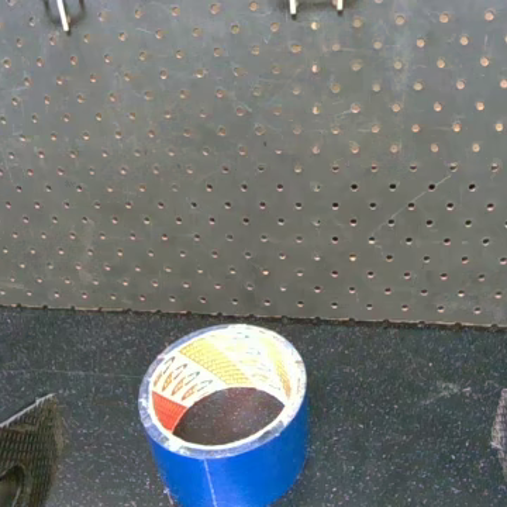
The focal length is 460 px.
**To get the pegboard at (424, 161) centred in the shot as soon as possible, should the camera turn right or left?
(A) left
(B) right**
(B) right

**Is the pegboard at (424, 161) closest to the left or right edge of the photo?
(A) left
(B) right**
(B) right

